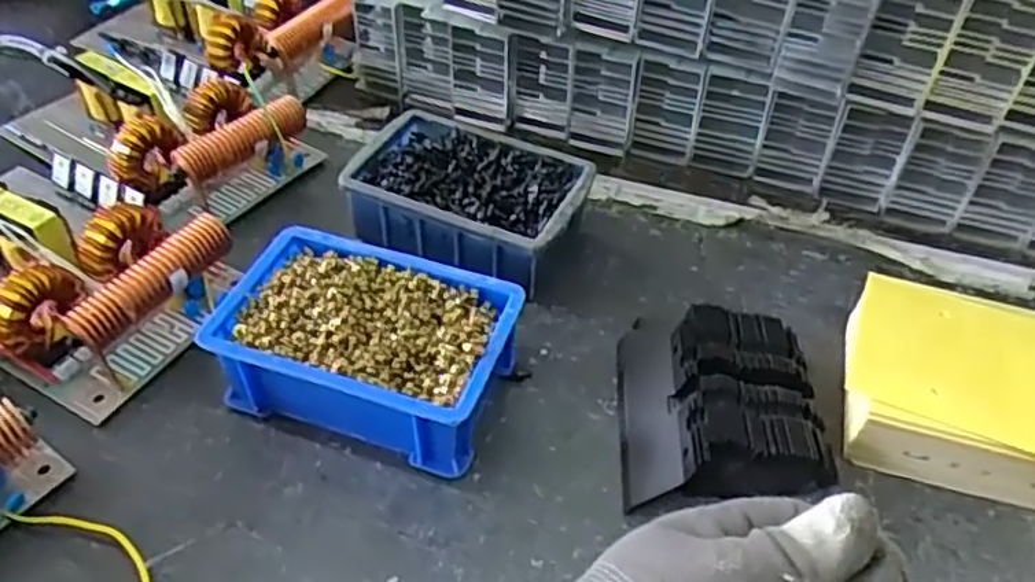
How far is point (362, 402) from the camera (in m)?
0.409
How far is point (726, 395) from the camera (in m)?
0.415
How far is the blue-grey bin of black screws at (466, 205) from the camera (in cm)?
52.9
